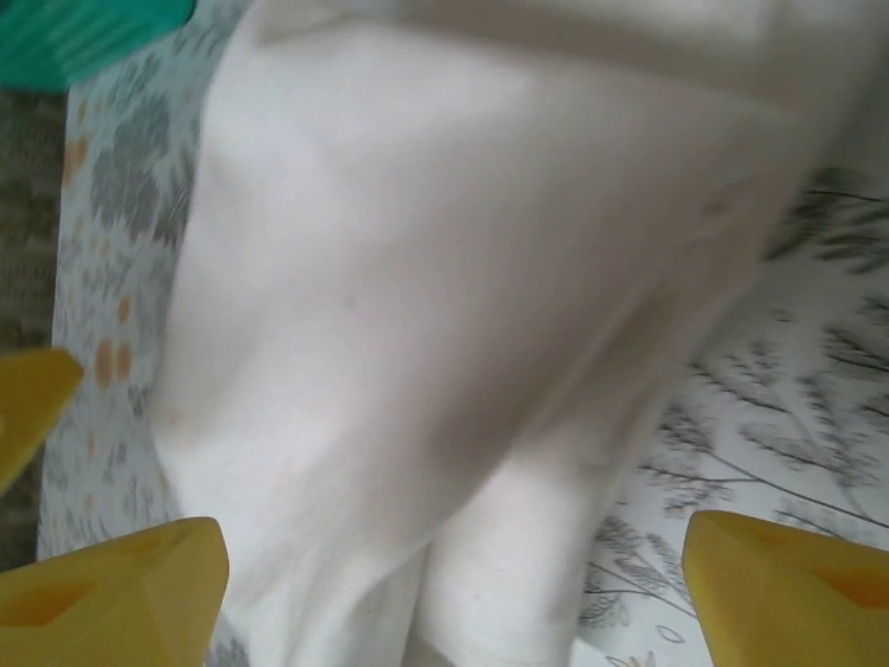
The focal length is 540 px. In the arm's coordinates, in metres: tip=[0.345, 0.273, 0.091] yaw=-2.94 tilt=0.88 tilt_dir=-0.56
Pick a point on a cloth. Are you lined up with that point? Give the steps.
Cloth: pixel (97, 309)
Spot straight below the gripper: (622, 486)
Error right in the image ≈ -0.427 m
Error up in the image ≈ 0.100 m
Image right, in the arm's axes = (cos(yaw), sin(yaw)) = (cos(-2.94), sin(-2.94)) = (-0.980, -0.200)
Image up, in the arm's axes = (-sin(yaw), cos(yaw)) = (0.200, -0.980)
Move = error right × image right + error up × image up = -0.427 × (-0.980, -0.200) + 0.100 × (0.200, -0.980) = (0.438, -0.013) m
Goal = tip + move = (0.345, 0.273) + (0.438, -0.013) = (0.783, 0.260) m
Length of the move = √(0.438² + (-0.013)²) = 0.438 m
Lined up (within 0.02 m)? 0.438 ≥ 0.02, so no
